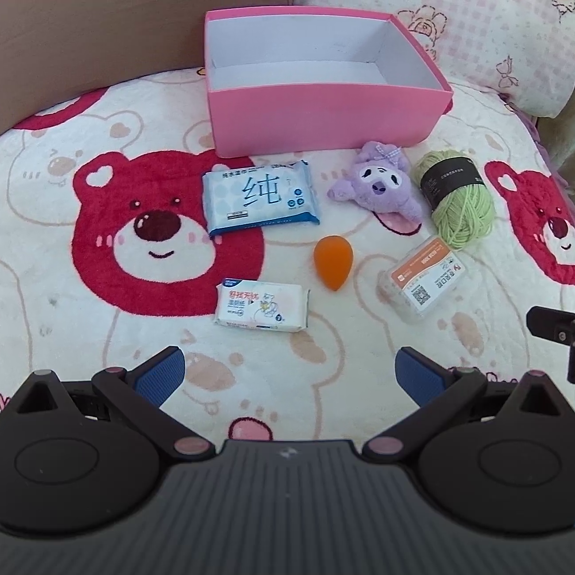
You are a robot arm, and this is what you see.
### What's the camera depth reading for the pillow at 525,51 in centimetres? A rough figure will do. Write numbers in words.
Thirty-nine centimetres.

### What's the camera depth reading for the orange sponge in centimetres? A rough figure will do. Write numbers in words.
Thirty-two centimetres.

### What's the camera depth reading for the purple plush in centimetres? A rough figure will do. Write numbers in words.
Thirty-five centimetres.

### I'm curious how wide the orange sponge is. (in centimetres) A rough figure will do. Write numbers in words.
Four centimetres.

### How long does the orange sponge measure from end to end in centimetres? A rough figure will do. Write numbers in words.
Five centimetres.

